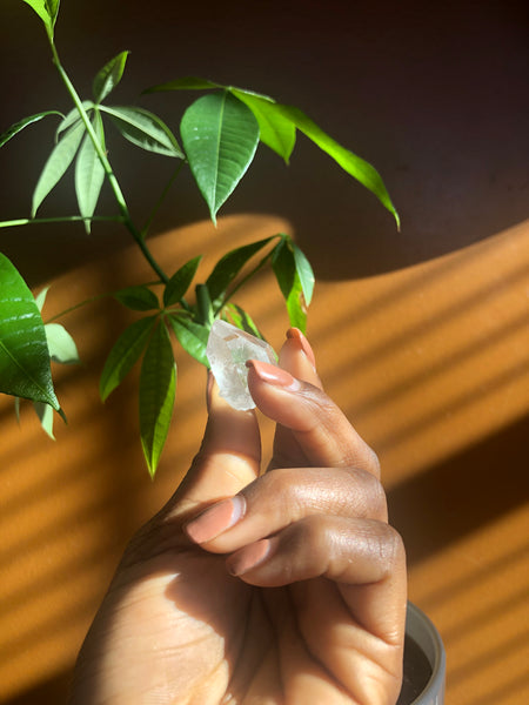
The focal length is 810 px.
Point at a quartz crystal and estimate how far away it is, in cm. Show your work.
Location: (234, 361)
Edge pixels: (229, 323), (242, 410)
Apparent span = sqrt((242 - 229)^2 + (410 - 323)^2) = 88 px
Real span ≈ 2.3 cm
Depth = focal length * real span / apparent span = 810 * 2.3 / 88 = 21.2 cm
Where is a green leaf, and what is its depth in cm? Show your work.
Location: (156, 395)
Edge pixels: (151, 476), (161, 323)
Apparent span = sqrt((161 - 151)^2 + (476 - 323)^2) = 153 px
Real span ≈ 4.8 cm
Depth = focal length * real span / apparent span = 810 * 4.8 / 153 = 25.4 cm
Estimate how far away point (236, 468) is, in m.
0.213
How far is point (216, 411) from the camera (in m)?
0.215
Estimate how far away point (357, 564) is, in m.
0.185
